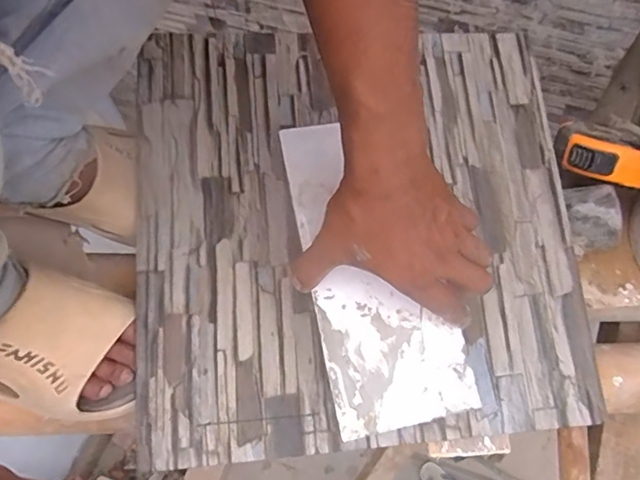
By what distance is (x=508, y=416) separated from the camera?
1.413 feet

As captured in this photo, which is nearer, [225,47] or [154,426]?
[154,426]

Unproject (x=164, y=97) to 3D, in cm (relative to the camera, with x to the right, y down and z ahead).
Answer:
(-14.5, -13.2, 49.9)

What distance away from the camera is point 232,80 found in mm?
511

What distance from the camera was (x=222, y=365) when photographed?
0.43 m

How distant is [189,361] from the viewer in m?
0.42

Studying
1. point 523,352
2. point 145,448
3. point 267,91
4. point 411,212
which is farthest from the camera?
point 267,91

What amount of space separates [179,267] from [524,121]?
368mm

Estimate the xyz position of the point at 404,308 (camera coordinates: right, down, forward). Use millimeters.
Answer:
(67, 55, 402)

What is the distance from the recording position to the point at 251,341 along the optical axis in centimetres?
43.4

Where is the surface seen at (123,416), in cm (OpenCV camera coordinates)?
(-16.7, 15.0, 44.0)

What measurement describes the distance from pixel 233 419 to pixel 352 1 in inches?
12.38

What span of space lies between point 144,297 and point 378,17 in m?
0.29

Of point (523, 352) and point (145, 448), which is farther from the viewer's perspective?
point (523, 352)

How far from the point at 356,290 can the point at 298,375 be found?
0.09 meters

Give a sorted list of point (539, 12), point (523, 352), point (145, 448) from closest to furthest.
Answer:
1. point (145, 448)
2. point (523, 352)
3. point (539, 12)

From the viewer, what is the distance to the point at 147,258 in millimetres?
451

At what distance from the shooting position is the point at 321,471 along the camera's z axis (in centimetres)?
183.8

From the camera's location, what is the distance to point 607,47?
889mm

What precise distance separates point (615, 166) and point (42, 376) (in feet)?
1.75

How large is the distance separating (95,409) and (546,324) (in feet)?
1.28

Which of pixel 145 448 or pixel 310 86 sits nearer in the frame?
pixel 145 448

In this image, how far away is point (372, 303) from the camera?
0.40 m
